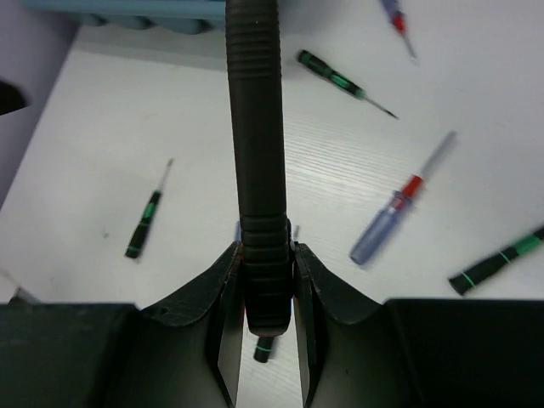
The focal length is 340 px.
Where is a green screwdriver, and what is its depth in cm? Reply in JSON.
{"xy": [138, 238], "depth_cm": 44.7}
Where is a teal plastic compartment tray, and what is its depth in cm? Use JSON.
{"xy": [182, 16], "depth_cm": 40.1}
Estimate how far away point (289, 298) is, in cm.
12.2
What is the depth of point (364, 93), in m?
0.374
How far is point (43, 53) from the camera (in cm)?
63.2
